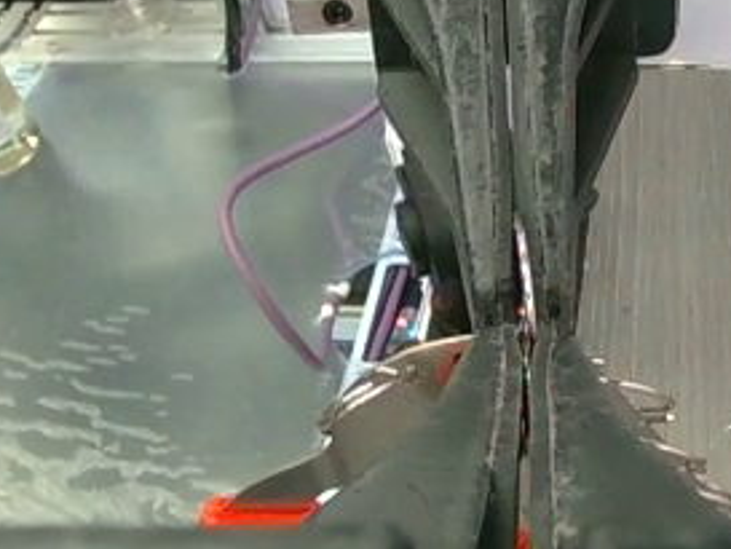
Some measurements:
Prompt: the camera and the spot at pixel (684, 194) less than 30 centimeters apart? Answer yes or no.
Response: no

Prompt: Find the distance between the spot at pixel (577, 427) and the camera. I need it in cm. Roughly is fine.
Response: Approximately 10 centimeters.

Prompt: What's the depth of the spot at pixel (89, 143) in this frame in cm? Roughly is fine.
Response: 86 centimeters from the camera.

